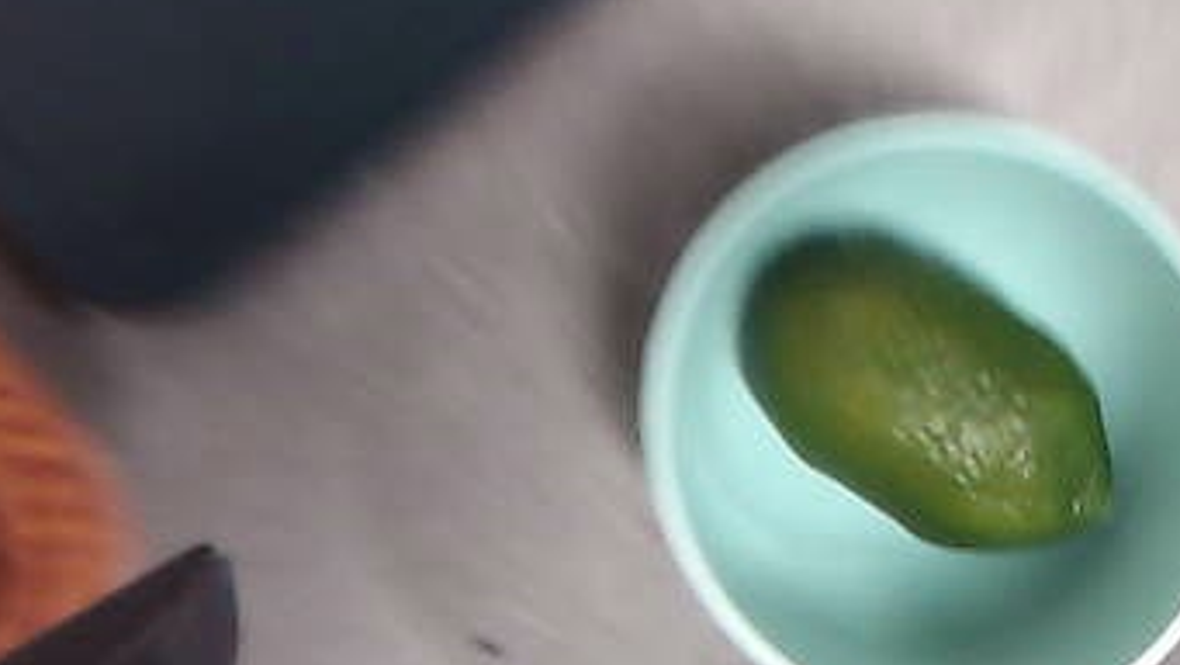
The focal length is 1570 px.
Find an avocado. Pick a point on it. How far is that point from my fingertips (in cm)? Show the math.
Where the fingertips would meet: at (793, 580), depth ≈ 12.3 cm
Avocado: at (904, 382), depth ≈ 32.6 cm
Forward = object depth - fingertip depth = 32.6 - 12.3 = 20.3 cm
Right of the fingertips ≈ 2.5 cm
Down from the fingertips ≈ 0.8 cm
Distance = √(forward² + right² + down²) = √(20.3² + 2.5² + 0.8²) = 20.5 cm
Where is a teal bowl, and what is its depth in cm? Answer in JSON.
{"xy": [911, 635], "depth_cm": 33.9}
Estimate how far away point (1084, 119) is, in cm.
39.1
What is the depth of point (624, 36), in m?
0.386
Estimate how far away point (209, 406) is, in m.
0.359
